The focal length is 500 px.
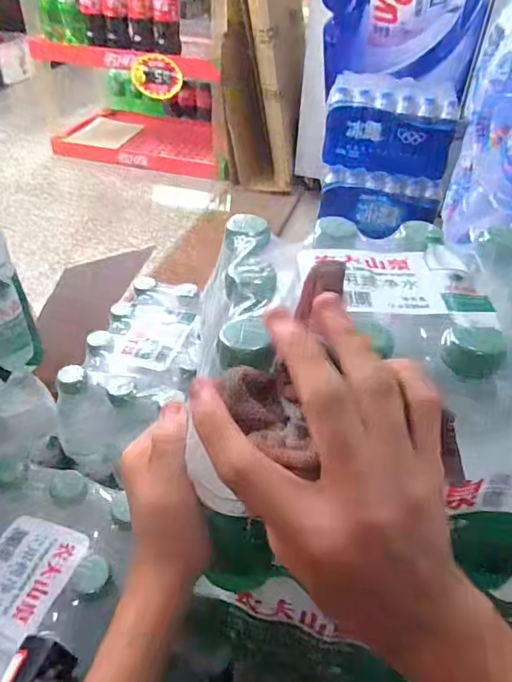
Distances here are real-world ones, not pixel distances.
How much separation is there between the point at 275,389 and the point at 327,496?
0.201 ft

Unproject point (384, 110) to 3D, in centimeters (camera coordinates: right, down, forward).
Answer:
(39.7, -71.5, 155.4)

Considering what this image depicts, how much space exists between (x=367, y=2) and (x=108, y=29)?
99.8 centimetres

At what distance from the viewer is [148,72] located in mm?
2009

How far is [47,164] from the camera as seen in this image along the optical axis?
220.1 centimetres

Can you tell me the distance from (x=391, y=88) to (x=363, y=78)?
0.343ft

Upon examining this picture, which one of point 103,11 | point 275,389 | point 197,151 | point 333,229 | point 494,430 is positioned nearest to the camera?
point 275,389

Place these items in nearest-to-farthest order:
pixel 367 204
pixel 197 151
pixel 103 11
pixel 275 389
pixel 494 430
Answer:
1. pixel 275 389
2. pixel 494 430
3. pixel 367 204
4. pixel 103 11
5. pixel 197 151

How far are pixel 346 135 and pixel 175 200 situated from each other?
0.798 meters

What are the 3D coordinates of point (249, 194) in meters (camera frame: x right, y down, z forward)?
(-0.027, -0.598, 2.054)

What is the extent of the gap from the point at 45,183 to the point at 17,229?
439 mm

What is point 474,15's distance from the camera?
158.7 cm

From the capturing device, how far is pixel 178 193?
2132 millimetres

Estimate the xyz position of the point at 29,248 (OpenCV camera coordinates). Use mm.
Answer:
(-732, -300, 1628)

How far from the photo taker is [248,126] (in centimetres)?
197.7

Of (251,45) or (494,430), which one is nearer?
(494,430)

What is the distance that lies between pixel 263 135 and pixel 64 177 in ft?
2.831

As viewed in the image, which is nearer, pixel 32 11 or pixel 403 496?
pixel 403 496

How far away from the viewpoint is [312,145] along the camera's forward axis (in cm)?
198.6

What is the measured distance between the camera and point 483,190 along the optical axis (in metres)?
0.663

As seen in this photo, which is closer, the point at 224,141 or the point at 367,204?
the point at 367,204

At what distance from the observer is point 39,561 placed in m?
0.396

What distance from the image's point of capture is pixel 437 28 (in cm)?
164.6
